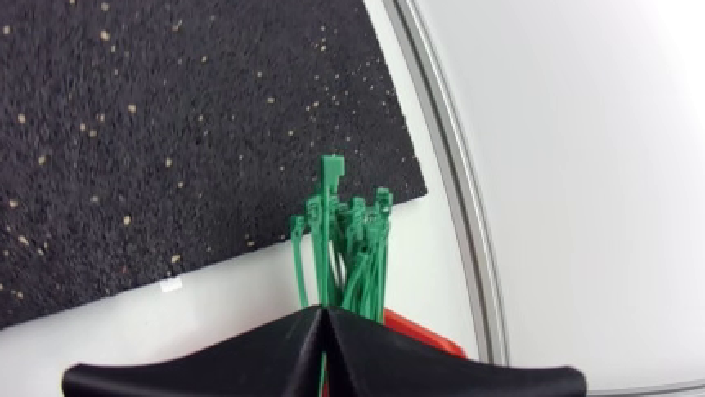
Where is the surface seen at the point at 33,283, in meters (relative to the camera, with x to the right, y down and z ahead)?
(-0.162, 0.042, 0.134)

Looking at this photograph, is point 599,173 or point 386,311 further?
point 599,173

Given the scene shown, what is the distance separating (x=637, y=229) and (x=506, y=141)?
0.737 feet

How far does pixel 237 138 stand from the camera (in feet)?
0.840

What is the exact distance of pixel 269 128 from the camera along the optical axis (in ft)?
0.916

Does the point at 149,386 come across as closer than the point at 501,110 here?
Yes

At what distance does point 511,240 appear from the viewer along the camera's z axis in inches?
19.83

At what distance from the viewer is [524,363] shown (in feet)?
1.658

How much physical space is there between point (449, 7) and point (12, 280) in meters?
0.591

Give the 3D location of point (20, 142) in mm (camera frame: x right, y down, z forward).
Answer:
(-179, -33, 140)

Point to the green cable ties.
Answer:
(347, 242)

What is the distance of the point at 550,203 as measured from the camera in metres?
0.462

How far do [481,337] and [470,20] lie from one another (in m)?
0.468

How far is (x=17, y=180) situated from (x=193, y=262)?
120 millimetres

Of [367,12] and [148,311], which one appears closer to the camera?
[148,311]

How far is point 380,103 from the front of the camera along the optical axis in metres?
0.406

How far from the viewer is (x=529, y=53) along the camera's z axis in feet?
1.451

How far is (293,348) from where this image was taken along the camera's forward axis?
0.066 meters
